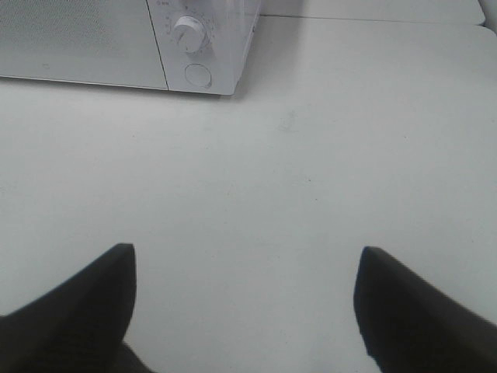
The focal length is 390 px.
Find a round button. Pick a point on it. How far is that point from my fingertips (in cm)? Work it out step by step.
Where the fingertips would meet: pixel (249, 273), depth ≈ 12.0 cm
Round button: pixel (197, 74), depth ≈ 50.1 cm
Ahead = object depth − fingertip depth = 50.1 − 12.0 = 38.1 cm
Right of the fingertips ≈ -6.6 cm
Down from the fingertips ≈ -15.7 cm
Distance = √(ahead² + right² + down²) = √(38.1² + (-6.6)² + (-15.7)²) = 41.7 cm
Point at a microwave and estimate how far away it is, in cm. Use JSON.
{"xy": [185, 46], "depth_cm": 45.3}
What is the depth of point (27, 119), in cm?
53.3
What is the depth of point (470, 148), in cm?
46.5
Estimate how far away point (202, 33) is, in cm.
44.4
